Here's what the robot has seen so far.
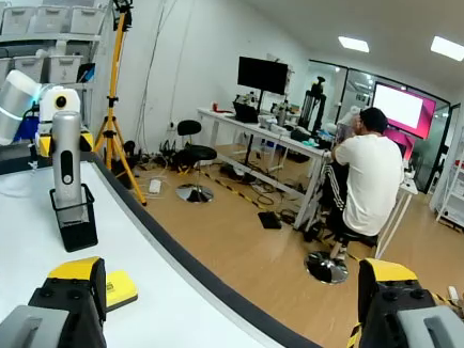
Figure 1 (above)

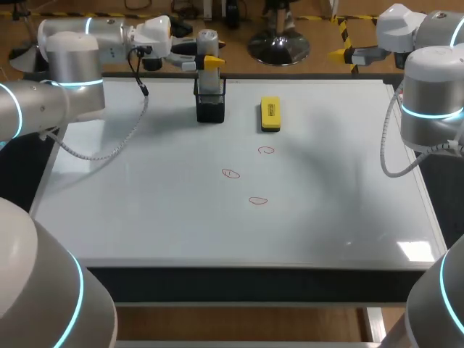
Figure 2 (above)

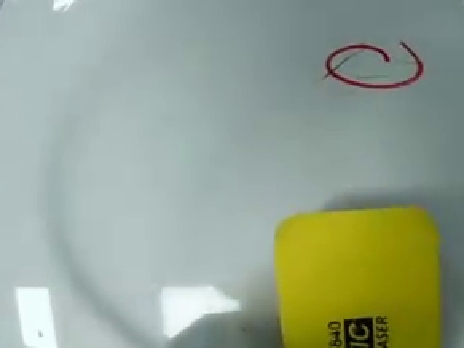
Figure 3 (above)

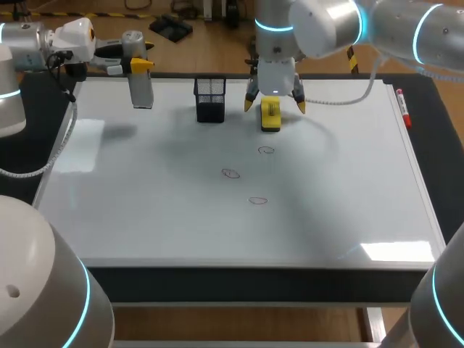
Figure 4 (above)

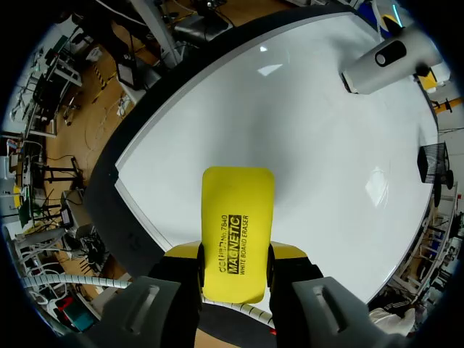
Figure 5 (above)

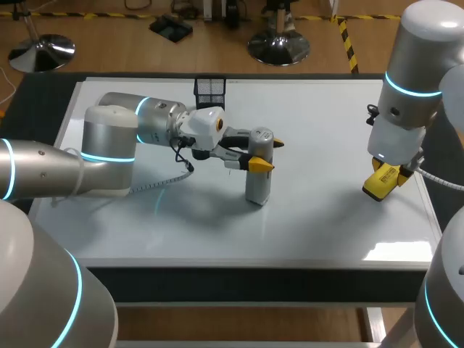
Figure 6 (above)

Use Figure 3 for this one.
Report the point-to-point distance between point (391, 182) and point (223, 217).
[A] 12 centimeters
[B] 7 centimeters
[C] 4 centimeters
B
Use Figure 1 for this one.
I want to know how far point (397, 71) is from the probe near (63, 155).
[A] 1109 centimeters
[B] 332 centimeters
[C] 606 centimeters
C
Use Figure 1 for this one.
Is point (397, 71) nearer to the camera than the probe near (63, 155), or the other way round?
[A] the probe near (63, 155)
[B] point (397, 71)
A
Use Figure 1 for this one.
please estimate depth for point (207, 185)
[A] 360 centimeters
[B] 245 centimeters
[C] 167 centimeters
B
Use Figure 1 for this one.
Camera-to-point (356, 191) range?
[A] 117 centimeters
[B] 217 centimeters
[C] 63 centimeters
A
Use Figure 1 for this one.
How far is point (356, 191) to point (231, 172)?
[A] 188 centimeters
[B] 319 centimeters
A
